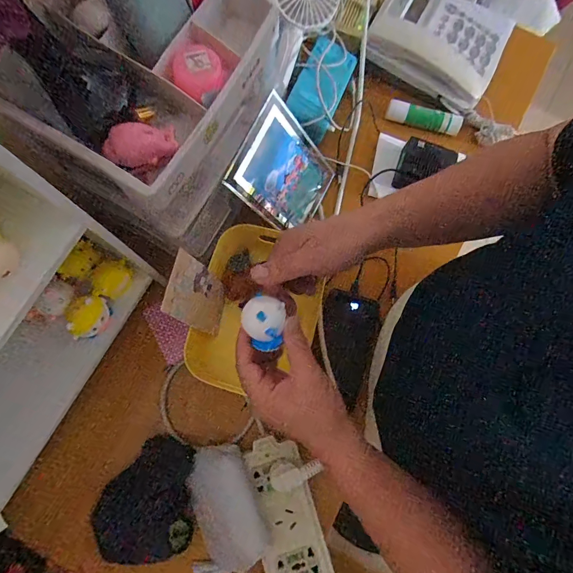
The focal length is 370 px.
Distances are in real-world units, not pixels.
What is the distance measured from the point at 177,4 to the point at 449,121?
1.420ft

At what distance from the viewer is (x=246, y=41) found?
393 mm

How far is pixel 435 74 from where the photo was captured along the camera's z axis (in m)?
0.547

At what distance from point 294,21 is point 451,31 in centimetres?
27.0

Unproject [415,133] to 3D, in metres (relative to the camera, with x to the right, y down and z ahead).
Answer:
(0.205, -0.243, 0.583)

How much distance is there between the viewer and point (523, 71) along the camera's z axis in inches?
29.34

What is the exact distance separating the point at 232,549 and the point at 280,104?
528mm

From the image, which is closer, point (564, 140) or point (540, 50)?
point (564, 140)

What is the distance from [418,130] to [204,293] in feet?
1.385

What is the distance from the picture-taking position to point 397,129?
58.5 centimetres

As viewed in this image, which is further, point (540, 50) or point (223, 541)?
point (540, 50)

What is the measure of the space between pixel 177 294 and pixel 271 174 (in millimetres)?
193

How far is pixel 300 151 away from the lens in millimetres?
487

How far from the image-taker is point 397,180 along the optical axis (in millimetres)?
542

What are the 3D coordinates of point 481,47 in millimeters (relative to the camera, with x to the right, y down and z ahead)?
(315, -385, 591)

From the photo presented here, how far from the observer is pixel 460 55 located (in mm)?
567

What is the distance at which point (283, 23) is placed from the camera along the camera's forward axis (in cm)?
49.6

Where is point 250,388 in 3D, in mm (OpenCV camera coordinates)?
(-31, 88, 315)

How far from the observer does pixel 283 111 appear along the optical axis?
450 mm

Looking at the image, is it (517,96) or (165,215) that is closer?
(165,215)

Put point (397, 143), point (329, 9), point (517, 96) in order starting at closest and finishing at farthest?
point (329, 9), point (397, 143), point (517, 96)

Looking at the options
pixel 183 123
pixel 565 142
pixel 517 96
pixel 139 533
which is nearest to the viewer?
pixel 565 142

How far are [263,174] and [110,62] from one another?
19.6 centimetres
